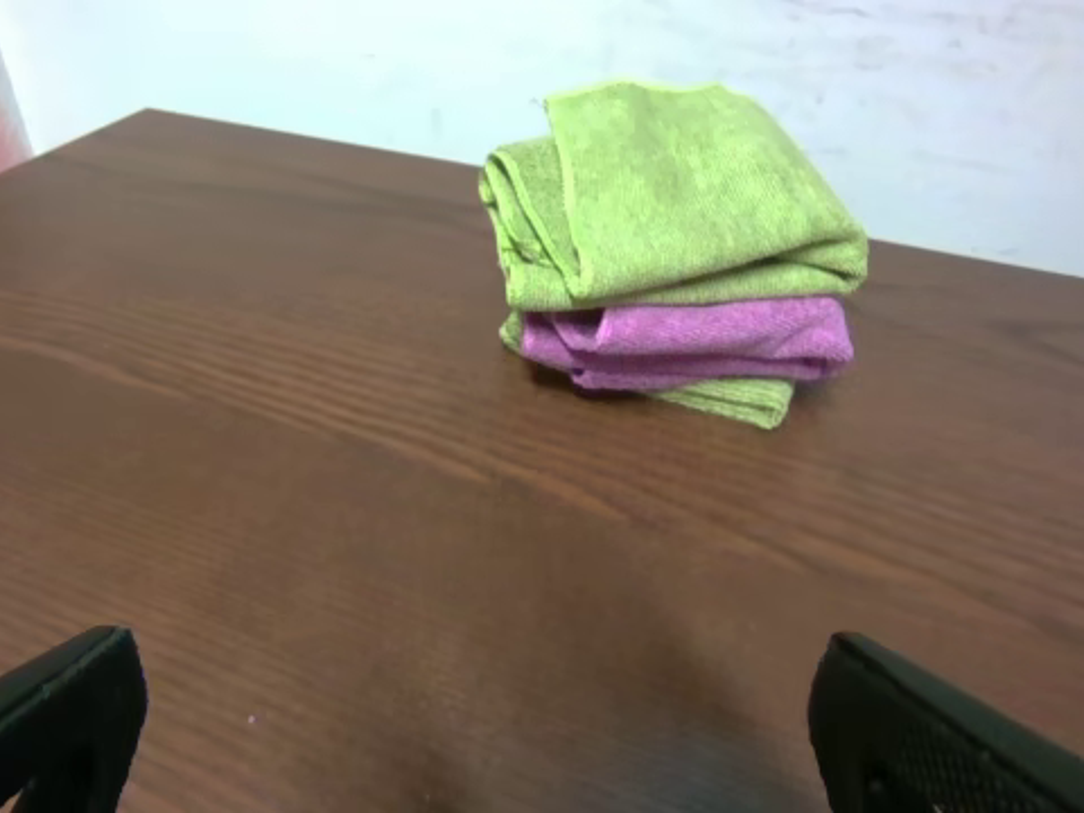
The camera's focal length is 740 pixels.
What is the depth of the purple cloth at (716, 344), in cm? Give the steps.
Actual span: about 15.0 cm
Edges: (522, 352), (849, 339)
Span in pixels = sqrt((849 - 522)^2 + (352 - 339)^2) = 327 px
Distance = focal length * actual span / span in pixels = 740 * 15.0 / 327 = 33.9 cm
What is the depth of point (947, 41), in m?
0.50
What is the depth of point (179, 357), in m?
0.39
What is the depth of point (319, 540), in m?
0.30
